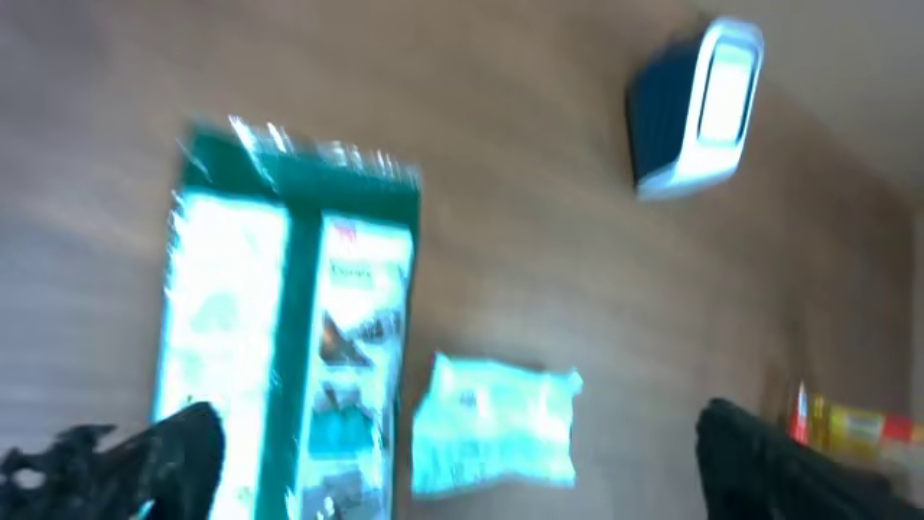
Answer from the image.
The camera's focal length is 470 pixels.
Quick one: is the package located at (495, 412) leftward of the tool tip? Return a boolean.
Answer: false
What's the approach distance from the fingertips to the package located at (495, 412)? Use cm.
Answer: The package located at (495, 412): 16 centimetres.
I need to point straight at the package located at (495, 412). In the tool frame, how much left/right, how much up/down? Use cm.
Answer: Go 2 centimetres right and 15 centimetres down.
